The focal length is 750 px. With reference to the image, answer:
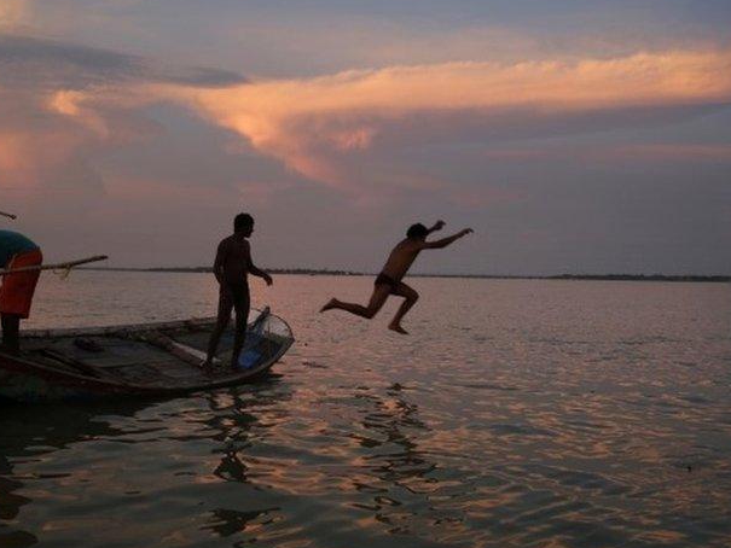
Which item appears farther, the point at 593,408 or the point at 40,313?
the point at 40,313

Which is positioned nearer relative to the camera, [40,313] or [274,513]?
[274,513]

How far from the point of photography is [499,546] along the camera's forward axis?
594 cm

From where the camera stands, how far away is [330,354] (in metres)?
19.7

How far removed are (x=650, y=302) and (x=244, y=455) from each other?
65.7 meters

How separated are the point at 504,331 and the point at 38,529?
24.9m

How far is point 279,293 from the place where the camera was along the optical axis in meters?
72.8

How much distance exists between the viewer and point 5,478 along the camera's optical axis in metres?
7.10

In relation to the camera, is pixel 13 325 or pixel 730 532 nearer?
pixel 730 532

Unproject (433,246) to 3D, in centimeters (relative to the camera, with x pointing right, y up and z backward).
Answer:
(117, 48, -1315)

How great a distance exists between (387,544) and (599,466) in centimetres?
366

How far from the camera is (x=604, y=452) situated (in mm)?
9337

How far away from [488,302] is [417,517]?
56.6 meters

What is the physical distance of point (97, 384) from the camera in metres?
11.0

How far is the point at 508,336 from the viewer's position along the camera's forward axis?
1060 inches

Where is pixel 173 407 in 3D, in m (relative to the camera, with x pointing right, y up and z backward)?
(-2.90, -2.01, -11.25)

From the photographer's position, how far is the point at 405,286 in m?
14.2

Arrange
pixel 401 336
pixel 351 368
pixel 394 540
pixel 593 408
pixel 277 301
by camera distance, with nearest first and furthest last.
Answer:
1. pixel 394 540
2. pixel 593 408
3. pixel 351 368
4. pixel 401 336
5. pixel 277 301

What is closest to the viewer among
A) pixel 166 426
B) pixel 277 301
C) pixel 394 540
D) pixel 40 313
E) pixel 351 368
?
pixel 394 540

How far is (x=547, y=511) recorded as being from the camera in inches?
269

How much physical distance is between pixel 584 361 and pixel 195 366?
10.3 m

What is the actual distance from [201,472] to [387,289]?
6366 mm

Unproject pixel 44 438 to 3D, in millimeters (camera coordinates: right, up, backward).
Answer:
(-3858, -1979, -8881)
